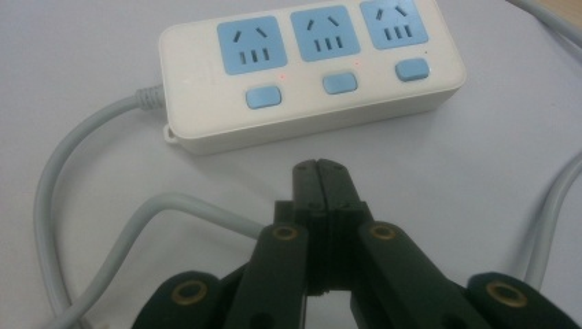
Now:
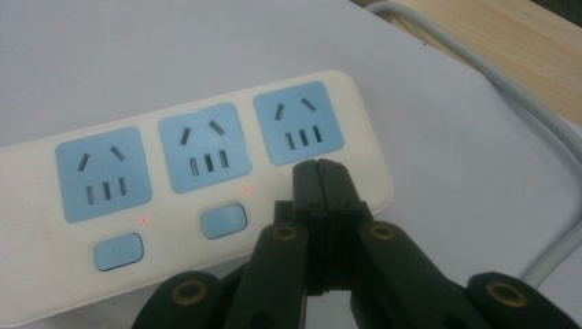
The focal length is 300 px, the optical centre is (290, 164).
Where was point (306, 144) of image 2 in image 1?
[400, 37]
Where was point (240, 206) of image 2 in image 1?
[352, 74]
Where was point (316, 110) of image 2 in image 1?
[406, 15]
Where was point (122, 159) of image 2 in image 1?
[265, 37]
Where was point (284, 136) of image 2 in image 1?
[383, 30]
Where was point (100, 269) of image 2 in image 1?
[251, 107]
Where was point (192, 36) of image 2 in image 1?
out of view
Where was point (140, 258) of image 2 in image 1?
[279, 102]
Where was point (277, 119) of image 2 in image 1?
[378, 19]
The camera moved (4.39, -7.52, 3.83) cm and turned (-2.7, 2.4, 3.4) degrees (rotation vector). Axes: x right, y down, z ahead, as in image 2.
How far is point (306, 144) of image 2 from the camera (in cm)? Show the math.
In image 1: (400, 37)
Lens distortion: small
With the camera's turn undone = (400, 37) rotated by (2.7, -2.4, -3.4) degrees = (380, 16)
Shift in y = 16 - 144 = -128 px
Pixels from centre = 16 - 164 = -148 px
Depth = (focal length × move down - pixels from centre × move ahead) / shift = (300 × (-7.52) - (-148) × 3.83) / (-128) = (-2256 - (-566.84)) / (-128) = -1689.16 / (-128) = 13.2 cm
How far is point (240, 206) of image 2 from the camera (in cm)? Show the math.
In image 1: (352, 74)
Lens distortion: small
With the camera's turn undone = (352, 74) rotated by (2.7, -2.4, -3.4) degrees = (334, 56)
Shift in y = 56 - 206 = -150 px
Pixels from centre = 56 - 164 = -108 px
Depth = (focal length × move down - pixels from centre × move ahead) / shift = (300 × (-7.52) - (-108) × 3.83) / (-150) = (-2256 - (-413.64)) / (-150) = -1842.36 / (-150) = 12.3 cm
